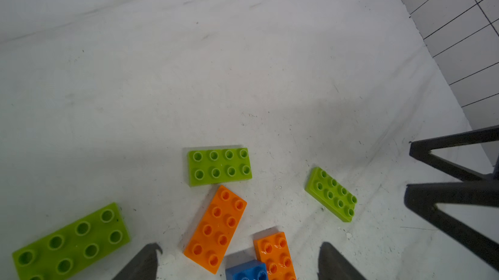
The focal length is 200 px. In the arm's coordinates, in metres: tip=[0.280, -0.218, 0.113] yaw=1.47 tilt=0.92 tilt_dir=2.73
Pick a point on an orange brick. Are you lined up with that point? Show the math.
Orange brick: at (210, 240)
Spot straight below the gripper: (185, 239)
Offset right in the image ≈ 0.019 m
Offset up in the image ≈ 0.000 m
Image right, in the arm's axes = (cos(yaw), sin(yaw)) = (cos(1.47), sin(1.47)) = (0.101, 0.995)
Image up, in the arm's axes = (-sin(yaw), cos(yaw)) = (-0.995, 0.101)
Move = offset right × image right + offset up × image up = 0.019 × (0.101, 0.995) + 0.000 × (-0.995, 0.101) = (0.002, 0.019) m
Goal = tip + move = (0.280, -0.218) + (0.002, 0.019) = (0.282, -0.199) m
Length of the move = √(0.002² + 0.019²) = 0.019 m
Lined up (within 0.02 m)? 0.019 < 0.02, so yes
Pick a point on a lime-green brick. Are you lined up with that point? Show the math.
Lime-green brick: at (73, 247)
Spot straight below the gripper: (185, 239)
Offset right in the image ≈ -0.081 m
Offset up in the image ≈ -0.002 m
Image right, in the arm's axes = (cos(yaw), sin(yaw)) = (cos(1.47), sin(1.47)) = (0.101, 0.995)
Image up, in the arm's axes = (-sin(yaw), cos(yaw)) = (-0.995, 0.101)
Move = offset right × image right + offset up × image up = -0.081 × (0.101, 0.995) + (-0.002) × (-0.995, 0.101) = (-0.006, -0.081) m
Goal = tip + move = (0.280, -0.218) + (-0.006, -0.081) = (0.274, -0.299) m
Length of the move = √((-0.006)² + (-0.081)²) = 0.081 m
Lined up (within 0.02 m)? 0.081 ≥ 0.02, so no
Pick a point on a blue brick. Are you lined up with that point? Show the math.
Blue brick: at (247, 276)
Spot straight below the gripper: (185, 239)
Offset right in the image ≈ 0.049 m
Offset up in the image ≈ -0.026 m
Image right, in the arm's axes = (cos(yaw), sin(yaw)) = (cos(1.47), sin(1.47)) = (0.101, 0.995)
Image up, in the arm's axes = (-sin(yaw), cos(yaw)) = (-0.995, 0.101)
Move = offset right × image right + offset up × image up = 0.049 × (0.101, 0.995) + (-0.026) × (-0.995, 0.101) = (0.031, 0.046) m
Goal = tip + move = (0.280, -0.218) + (0.031, 0.046) = (0.311, -0.172) m
Length of the move = √(0.031² + 0.046²) = 0.055 m
Lined up (within 0.02 m)? 0.055 ≥ 0.02, so no
